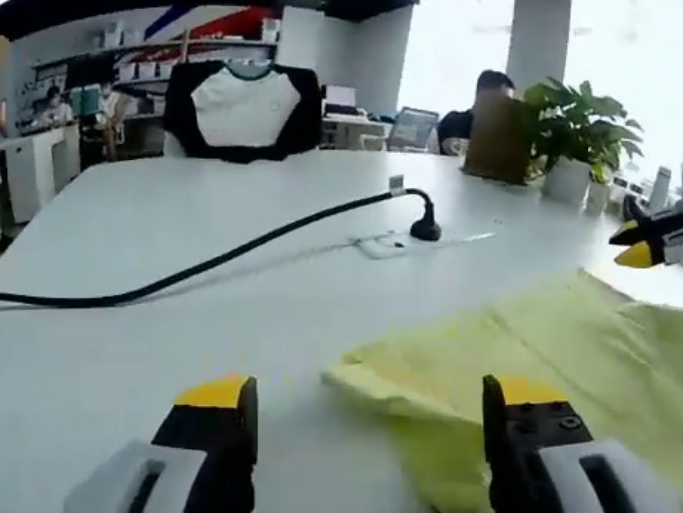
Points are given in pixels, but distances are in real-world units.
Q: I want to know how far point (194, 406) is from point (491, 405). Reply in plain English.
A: The distance separating point (194, 406) and point (491, 405) is roughly 10.1 centimeters.
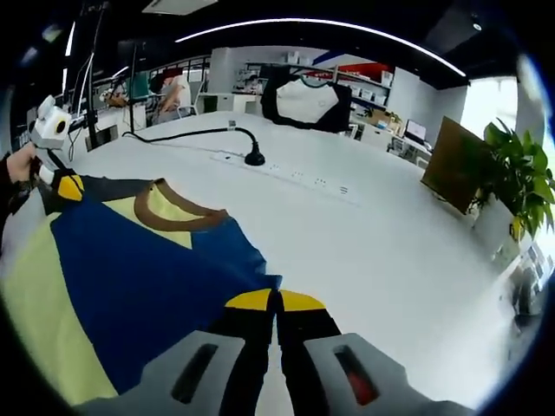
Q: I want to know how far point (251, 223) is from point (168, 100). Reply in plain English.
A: The distance separating point (251, 223) and point (168, 100) is roughly 218.7 centimeters.
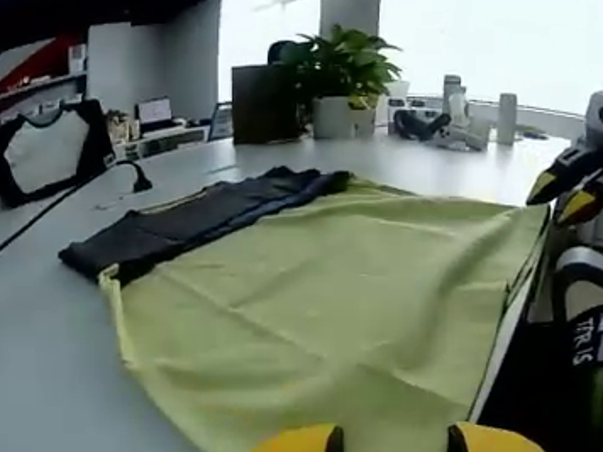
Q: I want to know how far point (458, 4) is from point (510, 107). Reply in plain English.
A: The distance separating point (458, 4) and point (510, 107) is roughly 171.7 centimeters.
